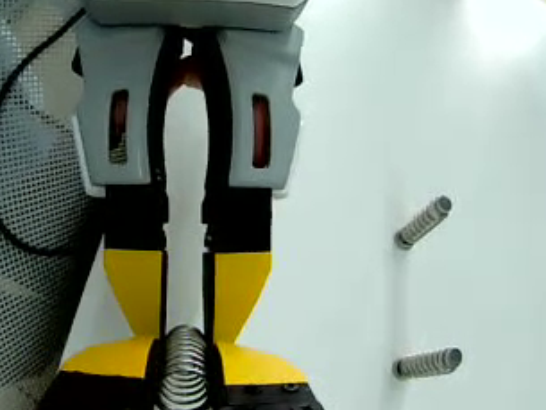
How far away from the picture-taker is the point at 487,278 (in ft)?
0.905

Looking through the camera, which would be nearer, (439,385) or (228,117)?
(228,117)

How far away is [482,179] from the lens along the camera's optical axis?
0.320m

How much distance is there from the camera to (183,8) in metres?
0.106

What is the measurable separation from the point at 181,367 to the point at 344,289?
0.539ft

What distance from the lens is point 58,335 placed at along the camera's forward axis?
22.7 centimetres

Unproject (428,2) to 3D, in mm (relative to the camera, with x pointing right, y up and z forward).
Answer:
(241, 271, 457)

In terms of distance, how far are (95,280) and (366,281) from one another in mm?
179

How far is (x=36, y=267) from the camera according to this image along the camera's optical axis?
0.709ft

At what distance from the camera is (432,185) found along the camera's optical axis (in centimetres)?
30.5

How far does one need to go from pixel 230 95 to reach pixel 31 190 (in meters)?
0.167

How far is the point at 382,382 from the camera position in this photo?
0.227 meters

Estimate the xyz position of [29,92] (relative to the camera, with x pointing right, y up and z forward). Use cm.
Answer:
(-15.8, 7.3, 20.4)

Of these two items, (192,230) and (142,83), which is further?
(192,230)

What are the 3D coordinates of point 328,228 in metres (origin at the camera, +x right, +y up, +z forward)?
(0.040, -0.017, 0.269)

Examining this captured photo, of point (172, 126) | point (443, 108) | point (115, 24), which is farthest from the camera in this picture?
point (443, 108)

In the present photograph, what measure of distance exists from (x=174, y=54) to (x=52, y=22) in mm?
153

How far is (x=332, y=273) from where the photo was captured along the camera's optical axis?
0.835 feet

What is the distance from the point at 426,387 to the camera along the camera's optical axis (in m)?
0.229

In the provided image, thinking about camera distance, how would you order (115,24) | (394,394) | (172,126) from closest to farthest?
1. (115,24)
2. (394,394)
3. (172,126)

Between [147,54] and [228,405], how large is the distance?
113 mm

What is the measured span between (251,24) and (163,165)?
0.059 meters

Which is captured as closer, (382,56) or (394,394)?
(394,394)
